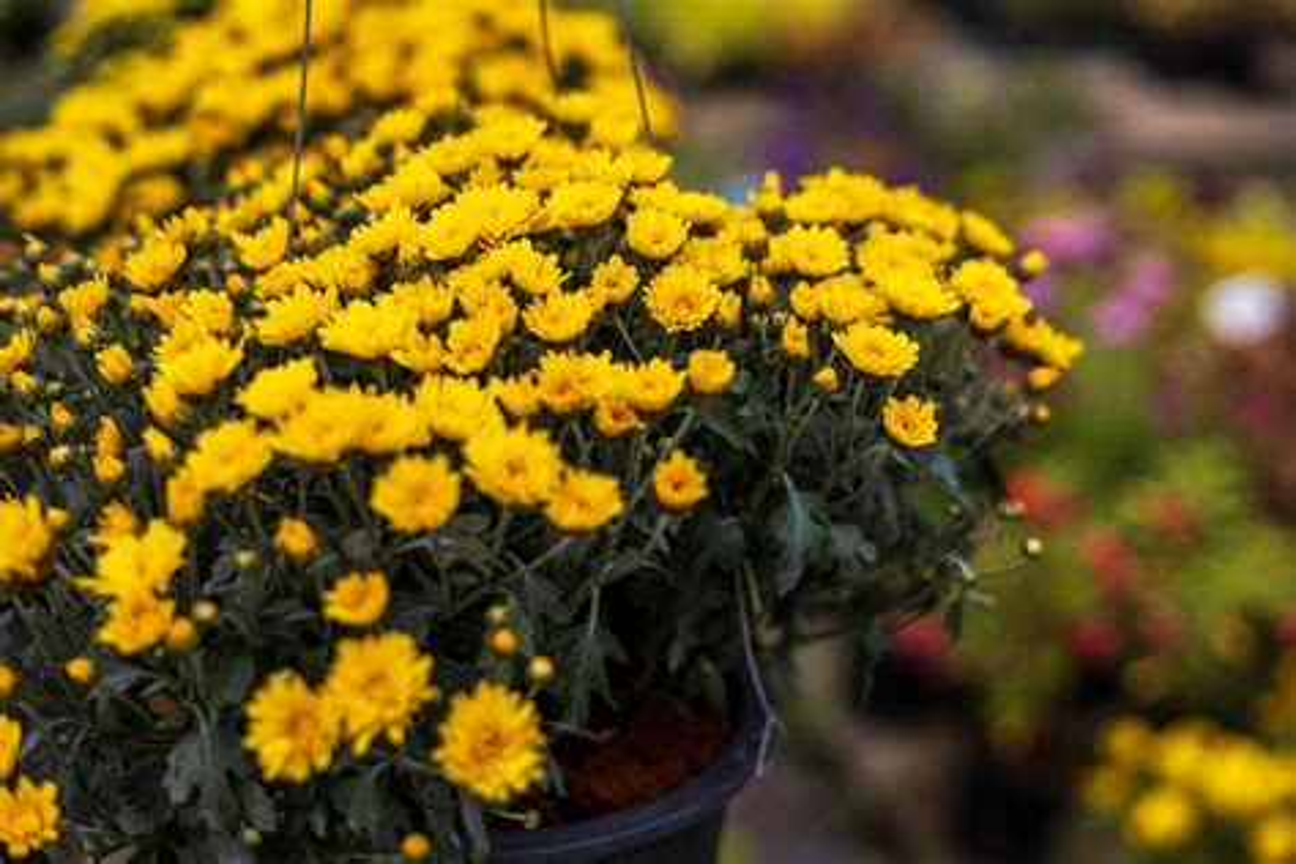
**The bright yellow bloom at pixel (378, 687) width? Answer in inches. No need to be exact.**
Around 2 inches.

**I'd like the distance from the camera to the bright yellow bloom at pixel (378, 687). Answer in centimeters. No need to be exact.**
Around 89 centimeters.

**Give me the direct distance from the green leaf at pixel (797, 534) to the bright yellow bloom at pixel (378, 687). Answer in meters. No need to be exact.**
Around 0.19 meters.

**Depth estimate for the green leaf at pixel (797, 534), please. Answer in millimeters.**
Around 987 millimeters.

